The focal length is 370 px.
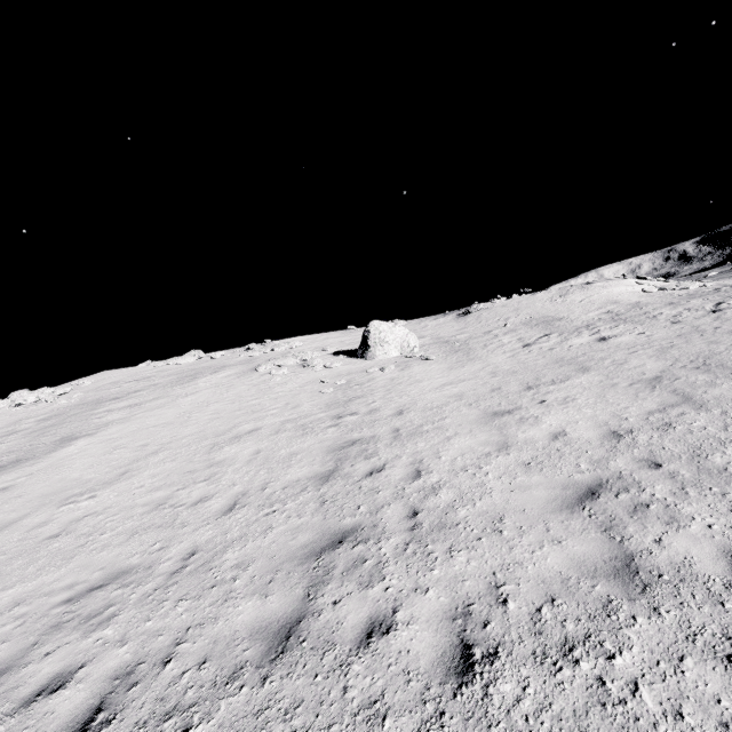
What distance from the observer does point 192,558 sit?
656 cm

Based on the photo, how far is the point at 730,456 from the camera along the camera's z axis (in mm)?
5844

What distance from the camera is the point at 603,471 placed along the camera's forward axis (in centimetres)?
632

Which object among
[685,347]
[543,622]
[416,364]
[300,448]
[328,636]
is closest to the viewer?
[543,622]

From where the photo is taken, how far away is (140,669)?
4473 millimetres

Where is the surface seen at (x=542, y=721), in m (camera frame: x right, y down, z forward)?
(1.45, 2.91, 3.00)

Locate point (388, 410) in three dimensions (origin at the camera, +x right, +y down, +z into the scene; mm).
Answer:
(752, 1485, 12344)

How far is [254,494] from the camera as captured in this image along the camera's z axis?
8.43 m

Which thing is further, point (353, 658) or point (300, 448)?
point (300, 448)

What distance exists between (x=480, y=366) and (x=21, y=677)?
1493 centimetres

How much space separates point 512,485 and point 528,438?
2027mm

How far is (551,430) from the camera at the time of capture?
8383mm

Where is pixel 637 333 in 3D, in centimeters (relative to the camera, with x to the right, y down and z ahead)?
(1149, -138, 1548)

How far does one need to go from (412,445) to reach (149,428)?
37.5 feet

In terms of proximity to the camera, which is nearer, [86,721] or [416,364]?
[86,721]

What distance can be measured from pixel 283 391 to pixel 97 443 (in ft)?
24.0

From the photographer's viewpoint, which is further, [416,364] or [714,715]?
[416,364]

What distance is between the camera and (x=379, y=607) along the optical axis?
4562 mm

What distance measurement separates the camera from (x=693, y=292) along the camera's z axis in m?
24.2

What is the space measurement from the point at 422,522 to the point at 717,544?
3.70m

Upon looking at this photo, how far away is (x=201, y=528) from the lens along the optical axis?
24.5 ft

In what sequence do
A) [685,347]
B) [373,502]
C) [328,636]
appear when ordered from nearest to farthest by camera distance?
[328,636] → [373,502] → [685,347]

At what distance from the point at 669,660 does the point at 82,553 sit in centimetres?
953
